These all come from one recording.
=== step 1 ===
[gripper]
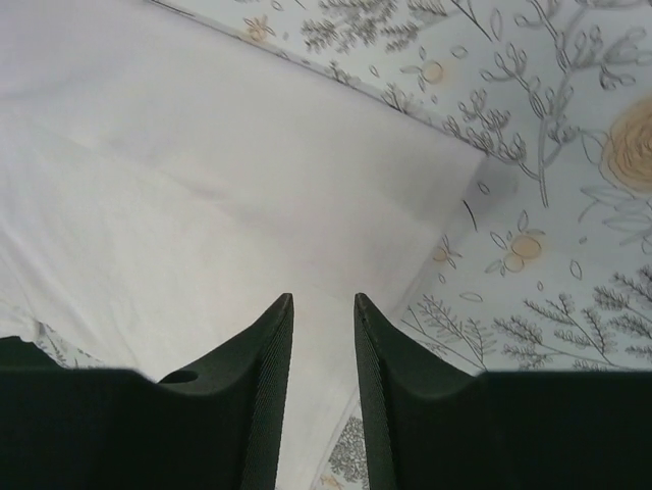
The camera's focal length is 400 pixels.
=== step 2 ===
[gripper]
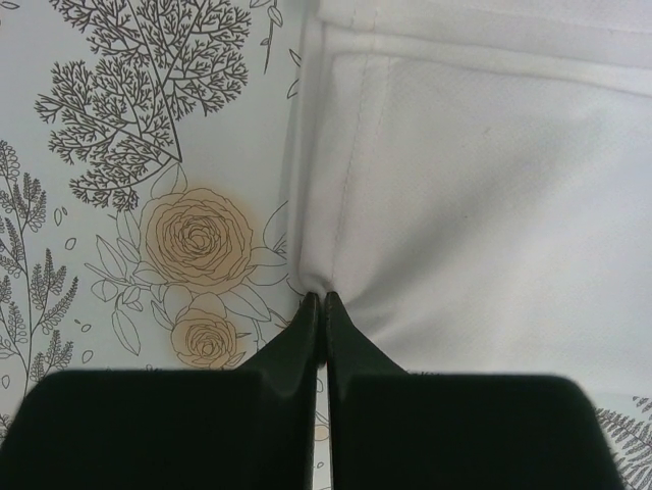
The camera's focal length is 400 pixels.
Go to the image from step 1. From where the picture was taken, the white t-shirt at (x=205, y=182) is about 10.3 inches away.
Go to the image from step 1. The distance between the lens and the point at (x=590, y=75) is 6.2 inches.
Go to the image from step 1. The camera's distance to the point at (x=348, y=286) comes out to 9.6 inches.
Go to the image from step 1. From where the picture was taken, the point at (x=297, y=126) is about 8.7 inches away.
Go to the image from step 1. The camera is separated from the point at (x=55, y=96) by 11.5 inches.
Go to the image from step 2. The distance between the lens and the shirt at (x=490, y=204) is 5.4 inches.
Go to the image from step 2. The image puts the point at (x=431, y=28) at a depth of 4.8 inches.
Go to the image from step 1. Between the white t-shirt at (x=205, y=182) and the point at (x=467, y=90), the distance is 6.6 inches.
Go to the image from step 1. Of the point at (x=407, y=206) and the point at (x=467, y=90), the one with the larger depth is the point at (x=407, y=206).
